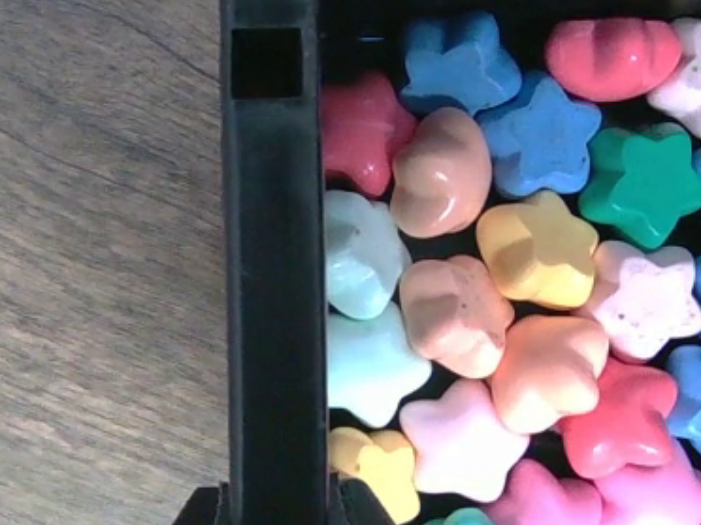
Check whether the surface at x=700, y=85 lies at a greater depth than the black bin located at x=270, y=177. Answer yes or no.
yes
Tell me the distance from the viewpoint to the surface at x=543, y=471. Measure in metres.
0.14 metres
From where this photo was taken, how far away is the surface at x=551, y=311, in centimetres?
14 centimetres
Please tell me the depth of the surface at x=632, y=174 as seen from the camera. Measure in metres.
0.14 metres
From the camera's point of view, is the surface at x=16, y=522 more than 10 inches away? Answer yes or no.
no
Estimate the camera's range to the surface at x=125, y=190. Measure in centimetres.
15 centimetres
